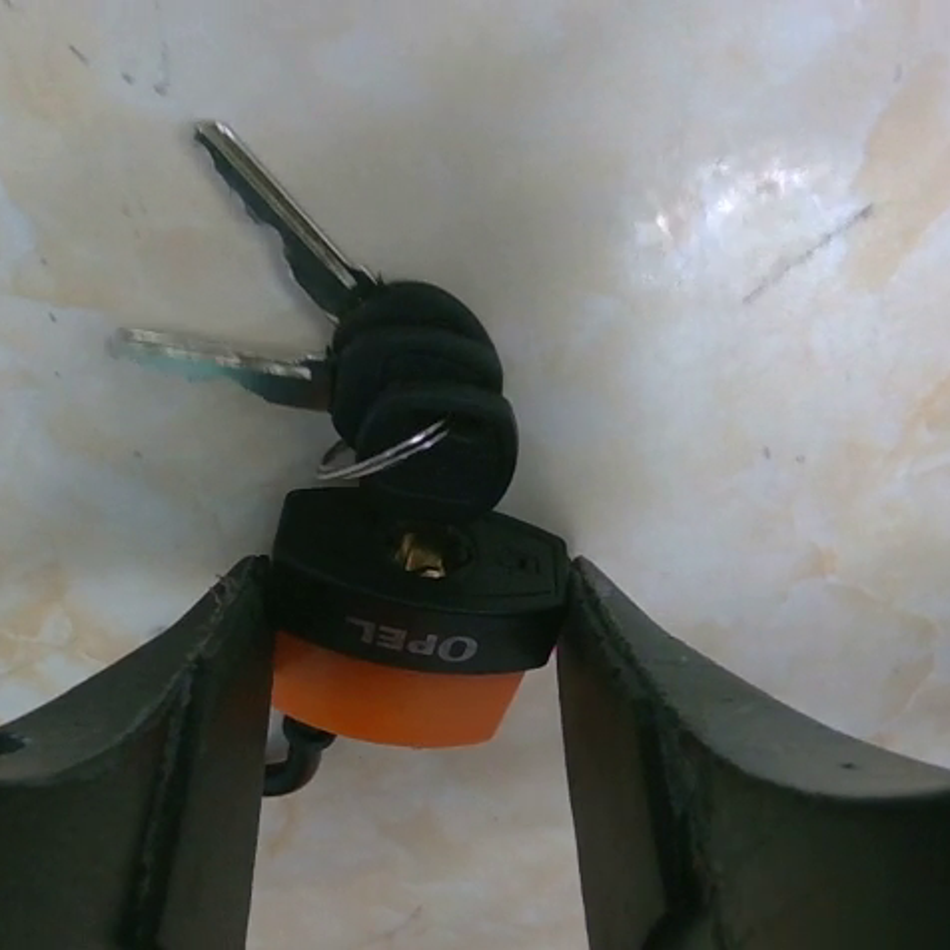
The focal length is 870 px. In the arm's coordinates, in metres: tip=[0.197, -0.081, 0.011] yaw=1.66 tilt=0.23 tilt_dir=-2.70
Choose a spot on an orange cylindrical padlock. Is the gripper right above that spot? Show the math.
Orange cylindrical padlock: at (416, 609)
Where the gripper would land: (421, 582)
Gap right in the image ≈ 0.001 m
Gap up in the image ≈ 0.015 m (measured parallel to the ground, though from here the point appears below the landing spot)
Image right, in the arm's axes = (cos(yaw), sin(yaw)) = (cos(1.66), sin(1.66)) = (-0.089, 0.996)
Image up, in the arm's axes = (-sin(yaw), cos(yaw)) = (-0.996, -0.089)
Move = gap right × image right + gap up × image up = 0.001 × (-0.089, 0.996) + 0.015 × (-0.996, -0.089) = (-0.015, 0.000) m
Goal = tip + move = (0.197, -0.081) + (-0.015, 0.000) = (0.182, -0.081) m
Distance to move = √((-0.015)² + 0.000²) = 0.015 m
Lined up (within 0.02 m)? 0.015 < 0.02, so yes
